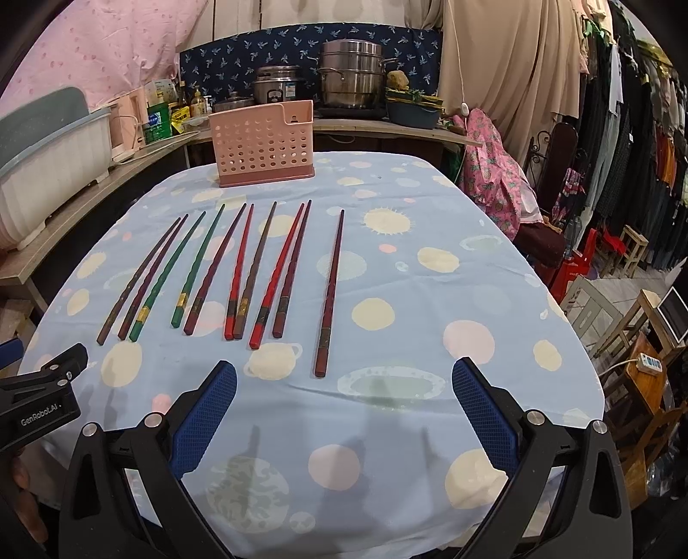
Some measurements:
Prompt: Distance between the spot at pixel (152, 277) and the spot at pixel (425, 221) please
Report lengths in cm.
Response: 35.0

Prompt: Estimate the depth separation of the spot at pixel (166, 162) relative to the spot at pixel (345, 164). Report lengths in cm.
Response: 17.2

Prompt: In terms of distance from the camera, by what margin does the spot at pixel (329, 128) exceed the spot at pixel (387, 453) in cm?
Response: 64.3

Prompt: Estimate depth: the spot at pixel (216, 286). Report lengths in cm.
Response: 24.1

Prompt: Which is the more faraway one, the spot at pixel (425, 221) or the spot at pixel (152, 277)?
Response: spot at pixel (425, 221)

